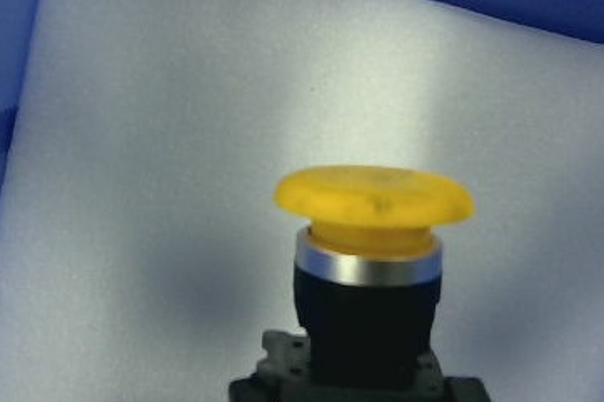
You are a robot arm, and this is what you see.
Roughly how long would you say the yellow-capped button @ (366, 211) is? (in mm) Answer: 38 mm
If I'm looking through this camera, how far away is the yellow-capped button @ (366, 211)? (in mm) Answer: 151 mm
